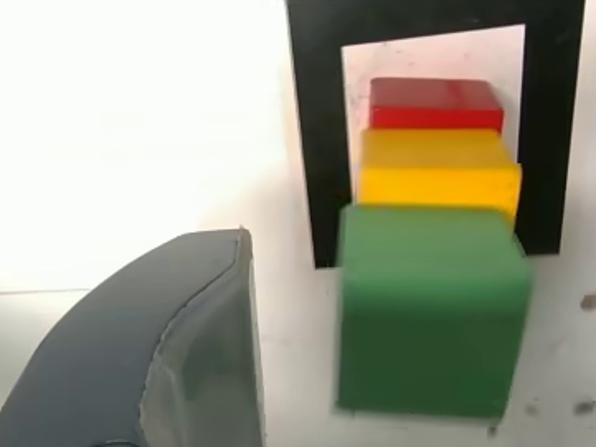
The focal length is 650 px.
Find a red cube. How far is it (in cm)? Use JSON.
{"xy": [435, 104], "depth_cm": 20.6}
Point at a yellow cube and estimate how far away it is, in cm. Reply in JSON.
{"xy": [411, 167], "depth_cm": 17.5}
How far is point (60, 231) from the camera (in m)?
0.283
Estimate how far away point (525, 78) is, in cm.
22.3
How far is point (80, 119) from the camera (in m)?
0.256
